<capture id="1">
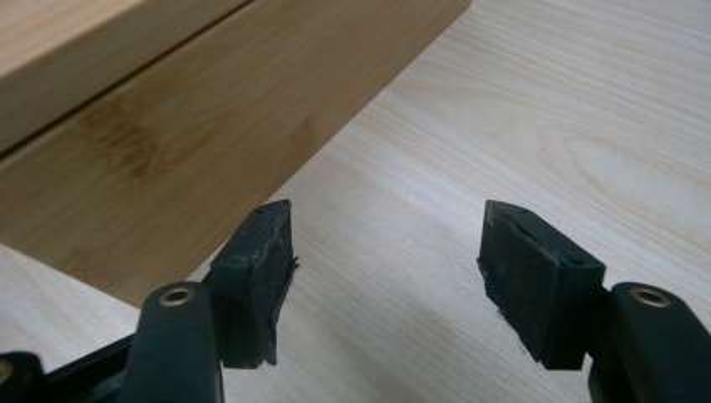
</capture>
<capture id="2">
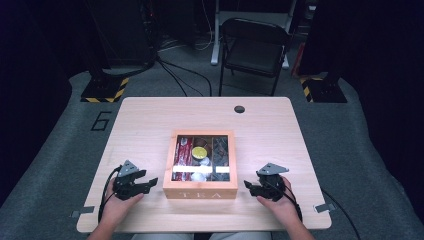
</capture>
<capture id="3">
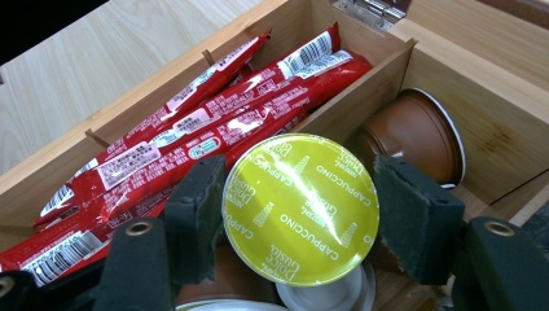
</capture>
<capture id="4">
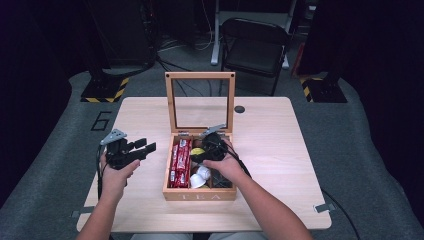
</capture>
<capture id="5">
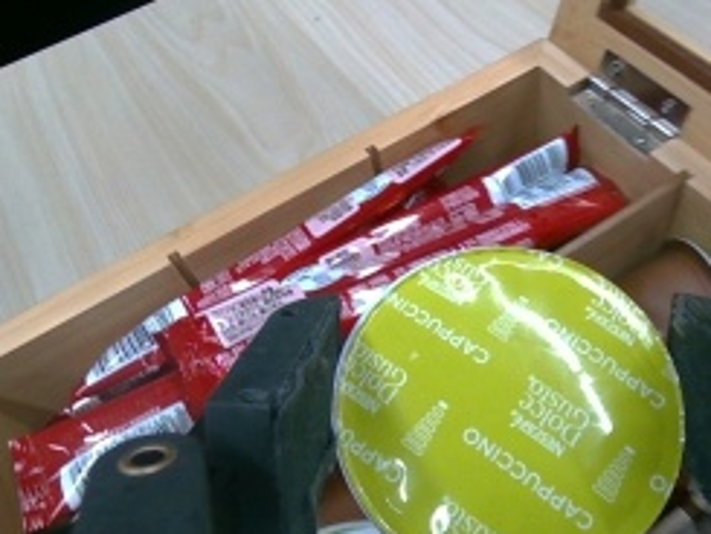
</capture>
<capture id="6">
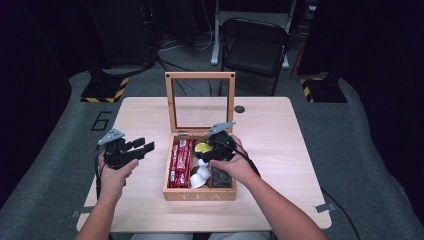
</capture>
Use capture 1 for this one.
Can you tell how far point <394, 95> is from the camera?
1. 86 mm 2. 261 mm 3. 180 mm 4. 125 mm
3.
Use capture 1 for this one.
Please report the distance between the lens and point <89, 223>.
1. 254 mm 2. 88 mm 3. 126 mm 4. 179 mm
2.
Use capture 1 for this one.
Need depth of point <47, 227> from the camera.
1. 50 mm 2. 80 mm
2.
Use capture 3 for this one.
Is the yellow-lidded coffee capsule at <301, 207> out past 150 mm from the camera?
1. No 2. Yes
1.
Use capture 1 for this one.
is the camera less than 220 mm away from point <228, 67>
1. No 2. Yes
2.
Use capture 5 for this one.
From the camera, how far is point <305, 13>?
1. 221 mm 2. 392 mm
2.
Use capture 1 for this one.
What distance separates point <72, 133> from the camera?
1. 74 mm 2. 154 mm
1.
